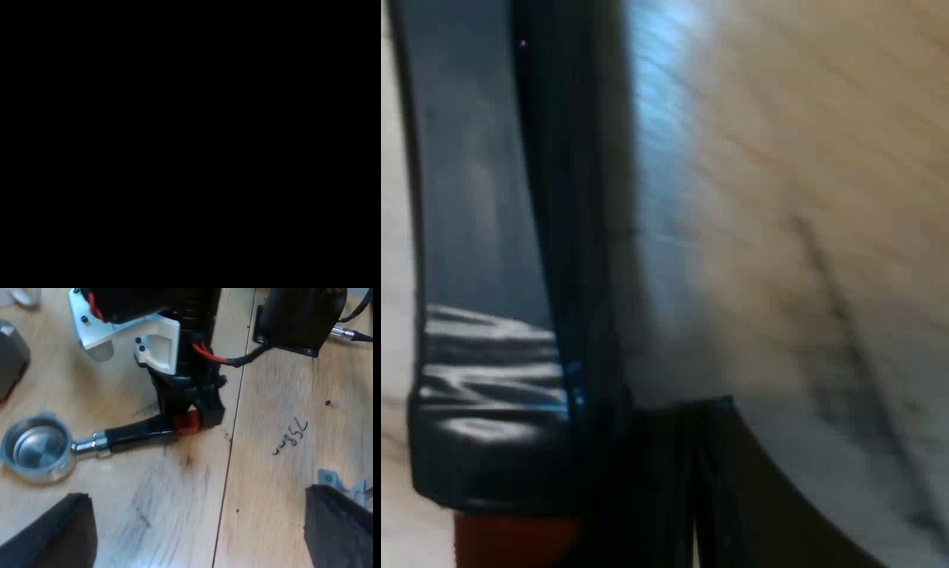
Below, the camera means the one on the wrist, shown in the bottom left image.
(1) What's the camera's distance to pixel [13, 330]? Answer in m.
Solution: Maybe 0.367 meters.
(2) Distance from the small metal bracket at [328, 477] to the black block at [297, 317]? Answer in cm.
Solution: Close to 20.7 centimeters.
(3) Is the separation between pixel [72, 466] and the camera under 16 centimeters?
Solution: no
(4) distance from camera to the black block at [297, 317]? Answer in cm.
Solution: Roughly 45.2 centimeters.
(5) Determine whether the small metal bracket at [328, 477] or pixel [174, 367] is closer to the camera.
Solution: Closer: pixel [174, 367]
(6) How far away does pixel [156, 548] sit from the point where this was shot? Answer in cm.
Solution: Around 32.2 centimeters.
